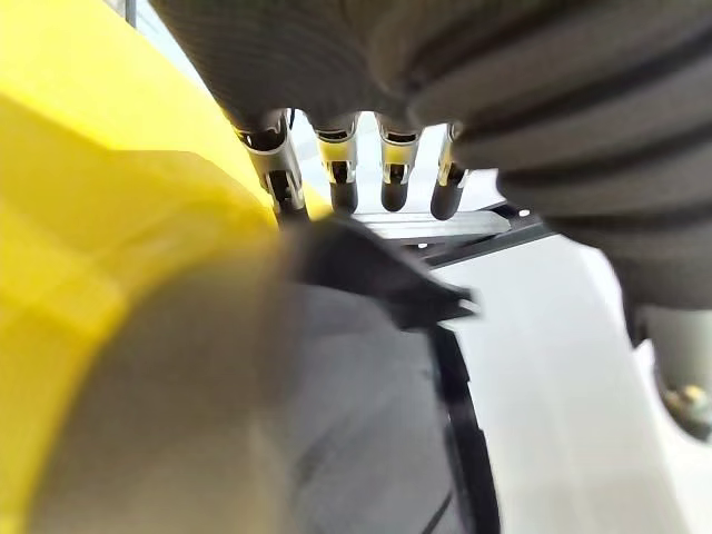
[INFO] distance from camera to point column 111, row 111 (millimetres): 111
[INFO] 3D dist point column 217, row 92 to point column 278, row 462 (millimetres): 109
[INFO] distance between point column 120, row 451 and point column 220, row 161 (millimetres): 103
